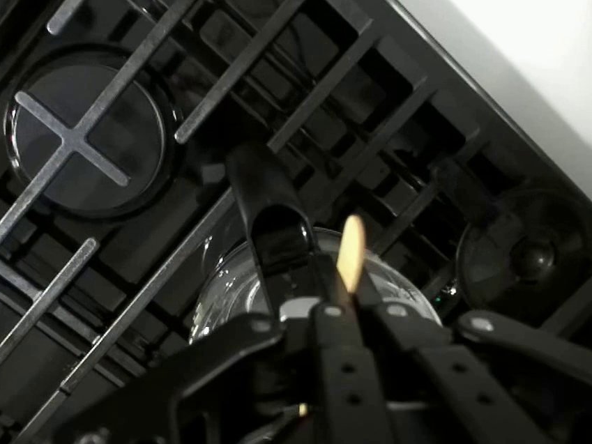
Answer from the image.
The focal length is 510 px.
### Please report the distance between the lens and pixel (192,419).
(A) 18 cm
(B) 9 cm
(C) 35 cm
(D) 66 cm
B

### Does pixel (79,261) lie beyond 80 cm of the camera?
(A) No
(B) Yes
A

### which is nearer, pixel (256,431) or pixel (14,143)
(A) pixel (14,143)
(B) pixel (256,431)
B

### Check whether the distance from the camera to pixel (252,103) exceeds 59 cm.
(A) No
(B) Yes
A

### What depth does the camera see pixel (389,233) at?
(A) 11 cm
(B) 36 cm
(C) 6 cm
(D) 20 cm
B

